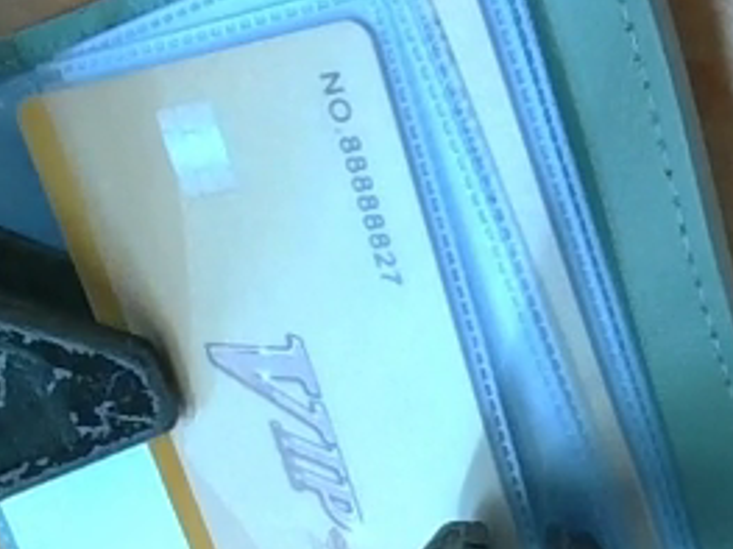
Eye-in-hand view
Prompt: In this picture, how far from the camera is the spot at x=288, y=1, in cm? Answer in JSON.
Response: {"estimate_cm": 13.5}

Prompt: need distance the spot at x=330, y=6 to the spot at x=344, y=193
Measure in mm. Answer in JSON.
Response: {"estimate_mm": 20}

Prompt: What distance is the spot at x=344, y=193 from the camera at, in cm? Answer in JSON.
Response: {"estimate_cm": 13.8}

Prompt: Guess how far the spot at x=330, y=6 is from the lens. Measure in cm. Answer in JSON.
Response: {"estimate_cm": 13.1}

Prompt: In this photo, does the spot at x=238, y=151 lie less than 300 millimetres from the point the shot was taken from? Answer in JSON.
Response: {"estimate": true}

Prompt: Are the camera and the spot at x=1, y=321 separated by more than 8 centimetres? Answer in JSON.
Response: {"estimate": true}

